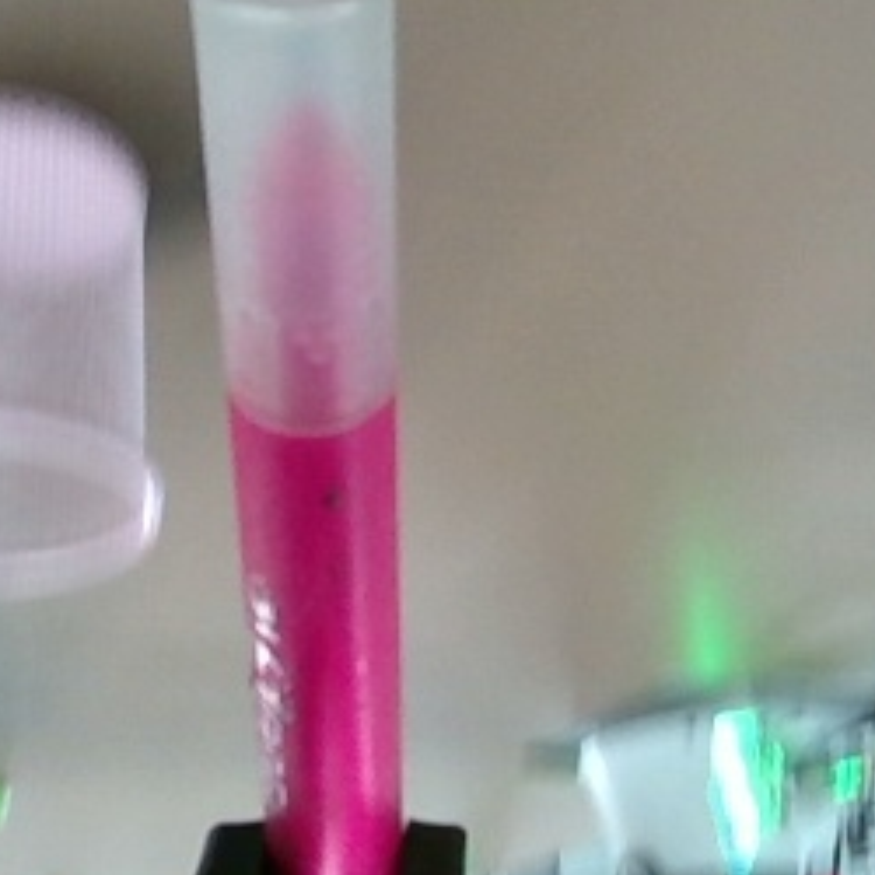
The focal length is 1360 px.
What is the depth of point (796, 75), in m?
0.367
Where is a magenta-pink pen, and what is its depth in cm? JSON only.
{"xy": [295, 40], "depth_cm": 9.6}
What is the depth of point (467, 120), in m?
0.370
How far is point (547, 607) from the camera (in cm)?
73.0
